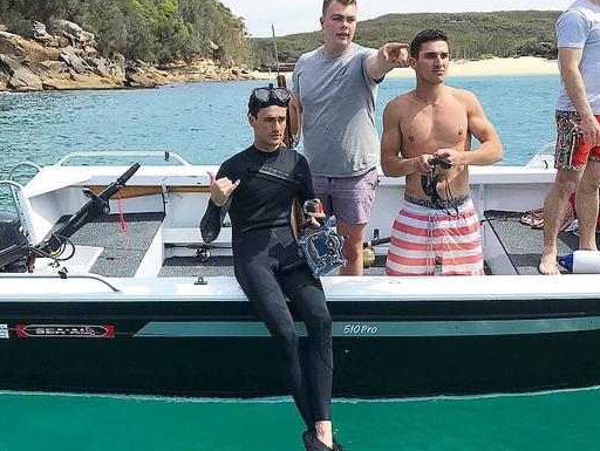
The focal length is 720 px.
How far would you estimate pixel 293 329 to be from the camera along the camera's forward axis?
11.9 feet

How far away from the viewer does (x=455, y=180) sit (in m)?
4.04

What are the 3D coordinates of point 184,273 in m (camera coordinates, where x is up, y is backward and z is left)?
(-0.37, -5.50, 0.88)

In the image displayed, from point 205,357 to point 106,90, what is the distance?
52.3m

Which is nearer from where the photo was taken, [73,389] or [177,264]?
[73,389]

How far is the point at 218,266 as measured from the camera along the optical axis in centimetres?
563

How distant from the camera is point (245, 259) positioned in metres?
3.79

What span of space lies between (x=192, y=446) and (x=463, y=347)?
1627 millimetres

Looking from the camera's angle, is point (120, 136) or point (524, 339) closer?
point (524, 339)

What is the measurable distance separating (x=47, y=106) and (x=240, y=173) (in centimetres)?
3377

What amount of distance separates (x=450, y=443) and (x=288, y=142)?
1.94 meters

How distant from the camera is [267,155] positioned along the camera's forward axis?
12.4 feet

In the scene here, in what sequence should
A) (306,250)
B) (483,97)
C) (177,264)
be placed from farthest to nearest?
(483,97) → (177,264) → (306,250)

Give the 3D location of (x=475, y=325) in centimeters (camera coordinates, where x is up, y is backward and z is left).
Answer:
(-54, -395, -95)

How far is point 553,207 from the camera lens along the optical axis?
176 inches

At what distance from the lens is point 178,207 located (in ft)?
20.3

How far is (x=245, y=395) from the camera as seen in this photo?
424 cm

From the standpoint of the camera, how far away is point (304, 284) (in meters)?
3.75

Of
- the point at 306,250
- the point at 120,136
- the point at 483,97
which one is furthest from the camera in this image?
the point at 483,97

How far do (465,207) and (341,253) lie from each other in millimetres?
872

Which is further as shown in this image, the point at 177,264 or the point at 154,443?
the point at 177,264

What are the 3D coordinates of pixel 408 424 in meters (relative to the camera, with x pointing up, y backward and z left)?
(-1.16, -4.26, -0.63)

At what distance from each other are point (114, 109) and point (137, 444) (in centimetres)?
3347
